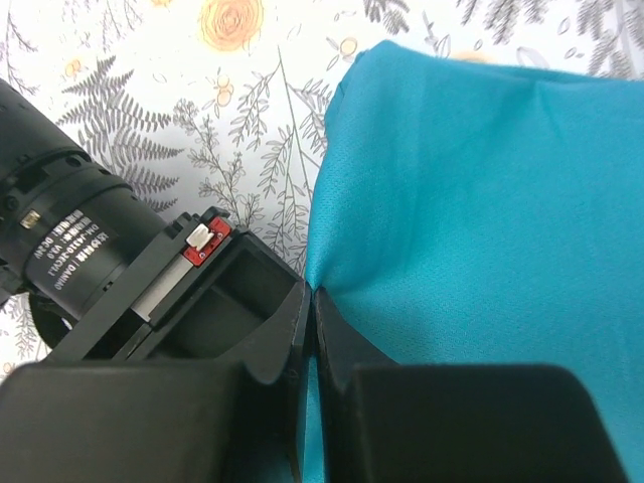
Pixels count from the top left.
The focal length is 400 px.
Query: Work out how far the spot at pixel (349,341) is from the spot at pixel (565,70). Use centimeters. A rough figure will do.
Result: 17
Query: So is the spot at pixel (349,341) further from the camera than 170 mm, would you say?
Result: No
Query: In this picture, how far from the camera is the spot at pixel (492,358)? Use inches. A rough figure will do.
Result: 6
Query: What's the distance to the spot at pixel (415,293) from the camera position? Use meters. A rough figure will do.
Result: 0.16
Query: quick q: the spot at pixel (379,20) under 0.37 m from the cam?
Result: Yes
